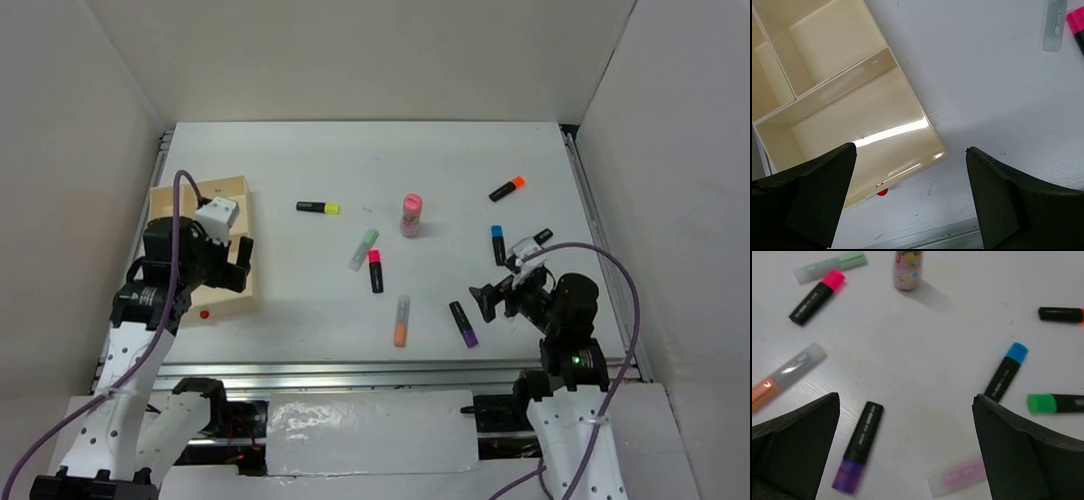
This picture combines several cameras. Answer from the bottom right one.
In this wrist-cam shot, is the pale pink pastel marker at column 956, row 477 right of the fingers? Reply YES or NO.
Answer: YES.
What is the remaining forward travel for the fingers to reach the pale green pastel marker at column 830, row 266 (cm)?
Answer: Around 28.5 cm forward.
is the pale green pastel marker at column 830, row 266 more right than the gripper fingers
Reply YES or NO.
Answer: NO.
